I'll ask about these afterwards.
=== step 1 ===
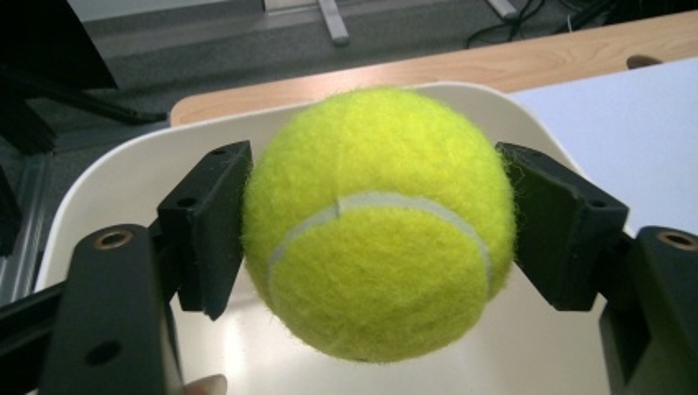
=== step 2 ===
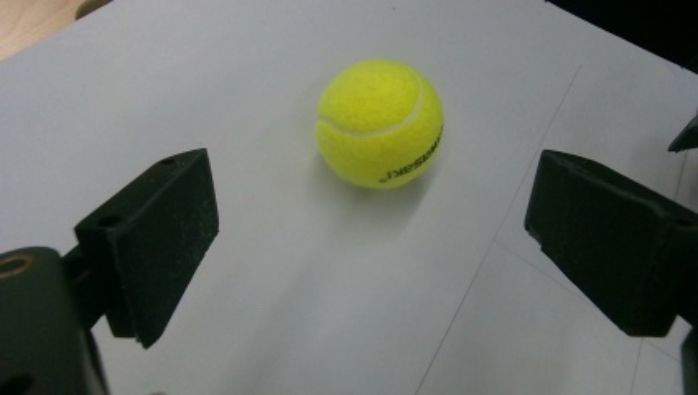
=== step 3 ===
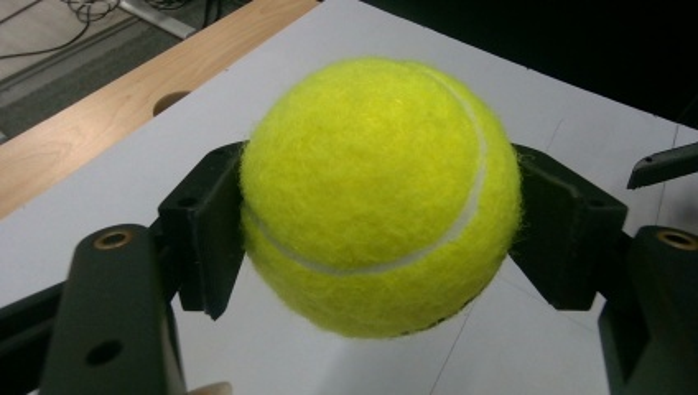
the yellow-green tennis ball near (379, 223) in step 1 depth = 2.8 inches
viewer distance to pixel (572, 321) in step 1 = 6.0 inches
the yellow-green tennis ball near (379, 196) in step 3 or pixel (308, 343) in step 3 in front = The yellow-green tennis ball near (379, 196) in step 3
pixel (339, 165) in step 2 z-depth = 7.0 inches
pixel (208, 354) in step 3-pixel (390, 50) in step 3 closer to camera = Pixel (208, 354) in step 3
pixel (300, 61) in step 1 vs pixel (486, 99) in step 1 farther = Pixel (300, 61) in step 1
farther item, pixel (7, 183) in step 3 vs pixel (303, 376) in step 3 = Pixel (7, 183) in step 3
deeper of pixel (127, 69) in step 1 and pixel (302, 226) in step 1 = Pixel (127, 69) in step 1
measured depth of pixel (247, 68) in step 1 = 54.7 inches
